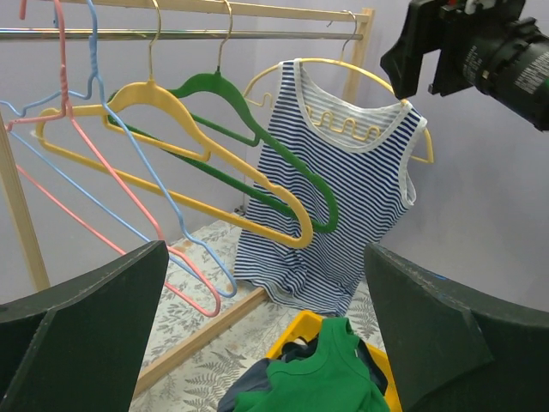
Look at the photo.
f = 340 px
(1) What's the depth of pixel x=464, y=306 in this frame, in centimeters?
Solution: 7.8 cm
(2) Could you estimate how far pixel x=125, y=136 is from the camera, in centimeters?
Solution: 72.5 cm
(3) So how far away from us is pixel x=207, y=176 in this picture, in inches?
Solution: 37.8 in
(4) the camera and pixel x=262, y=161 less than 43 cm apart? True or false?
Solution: false
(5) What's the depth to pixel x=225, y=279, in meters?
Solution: 0.832 m
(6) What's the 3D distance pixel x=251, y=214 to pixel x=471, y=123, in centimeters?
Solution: 48.5 cm
